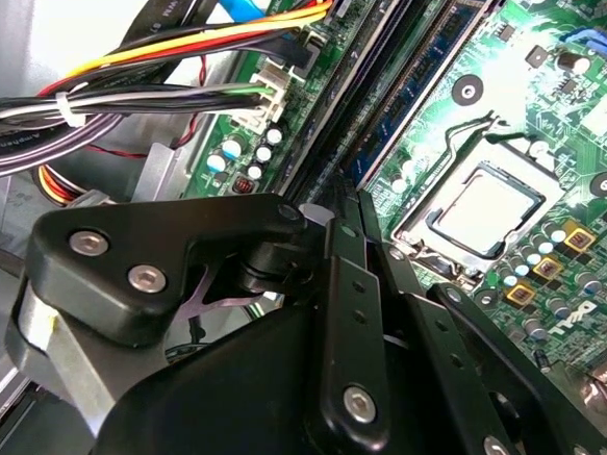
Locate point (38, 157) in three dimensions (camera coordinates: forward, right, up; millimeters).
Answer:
(126, -80, 21)

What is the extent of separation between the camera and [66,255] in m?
0.071

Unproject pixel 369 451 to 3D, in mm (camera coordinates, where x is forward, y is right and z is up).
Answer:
(60, 10, -33)

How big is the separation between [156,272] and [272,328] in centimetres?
2.5

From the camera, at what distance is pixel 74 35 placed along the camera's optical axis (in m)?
0.175

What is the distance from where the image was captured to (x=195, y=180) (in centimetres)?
18.7

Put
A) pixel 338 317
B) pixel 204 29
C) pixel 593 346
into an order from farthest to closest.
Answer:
pixel 593 346 > pixel 204 29 > pixel 338 317

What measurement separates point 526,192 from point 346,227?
0.093m

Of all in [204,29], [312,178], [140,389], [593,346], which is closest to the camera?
[140,389]

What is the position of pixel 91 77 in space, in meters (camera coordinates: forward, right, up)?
(0.114, -0.058, 0.041)

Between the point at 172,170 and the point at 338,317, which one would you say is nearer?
the point at 338,317

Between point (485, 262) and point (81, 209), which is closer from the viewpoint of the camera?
point (81, 209)

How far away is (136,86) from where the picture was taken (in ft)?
0.380

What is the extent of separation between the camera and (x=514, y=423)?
9.4cm

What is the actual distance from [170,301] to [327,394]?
0.104ft

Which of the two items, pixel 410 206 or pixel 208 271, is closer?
pixel 208 271

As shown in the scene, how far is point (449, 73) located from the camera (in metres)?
0.154

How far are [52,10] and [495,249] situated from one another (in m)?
0.216

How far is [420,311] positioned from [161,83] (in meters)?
0.094

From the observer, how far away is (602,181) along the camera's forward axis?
170 mm

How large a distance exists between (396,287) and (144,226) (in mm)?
68

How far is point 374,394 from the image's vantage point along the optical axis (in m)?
0.068

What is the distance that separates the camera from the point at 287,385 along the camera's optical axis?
0.232ft
